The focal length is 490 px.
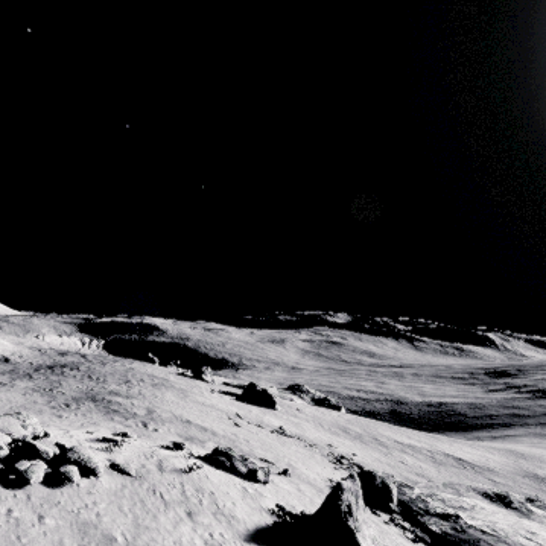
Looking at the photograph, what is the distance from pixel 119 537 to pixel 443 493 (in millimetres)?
33118

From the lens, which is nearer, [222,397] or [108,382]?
[108,382]

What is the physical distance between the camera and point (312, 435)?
5302 cm

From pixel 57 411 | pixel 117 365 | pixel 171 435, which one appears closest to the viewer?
pixel 171 435

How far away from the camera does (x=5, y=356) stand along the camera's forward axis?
72.1m

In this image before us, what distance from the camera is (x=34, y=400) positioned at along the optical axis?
37951 mm

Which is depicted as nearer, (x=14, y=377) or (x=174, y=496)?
(x=174, y=496)

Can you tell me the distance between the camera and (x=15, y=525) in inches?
515

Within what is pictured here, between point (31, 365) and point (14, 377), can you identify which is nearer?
point (14, 377)

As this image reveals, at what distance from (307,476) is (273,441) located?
31.5 ft

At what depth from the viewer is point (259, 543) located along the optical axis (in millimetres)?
17204

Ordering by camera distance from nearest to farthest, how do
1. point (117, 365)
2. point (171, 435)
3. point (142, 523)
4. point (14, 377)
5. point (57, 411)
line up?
point (142, 523) < point (171, 435) < point (57, 411) < point (14, 377) < point (117, 365)

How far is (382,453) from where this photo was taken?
54.1 m

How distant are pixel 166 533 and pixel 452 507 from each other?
28459 millimetres

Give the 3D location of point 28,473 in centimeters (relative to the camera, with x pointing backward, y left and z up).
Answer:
(-1533, 764, -626)

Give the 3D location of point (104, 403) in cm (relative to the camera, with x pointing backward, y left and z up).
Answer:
(-4063, 1404, -1088)

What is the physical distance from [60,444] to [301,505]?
1180 centimetres

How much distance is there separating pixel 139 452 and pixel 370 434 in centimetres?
4858

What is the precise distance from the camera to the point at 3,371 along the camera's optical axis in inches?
2241

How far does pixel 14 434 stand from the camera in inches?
694

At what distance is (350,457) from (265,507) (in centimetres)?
2958

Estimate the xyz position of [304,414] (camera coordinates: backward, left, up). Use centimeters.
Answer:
(-6922, -437, -1994)

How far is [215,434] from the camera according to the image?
37.2 m
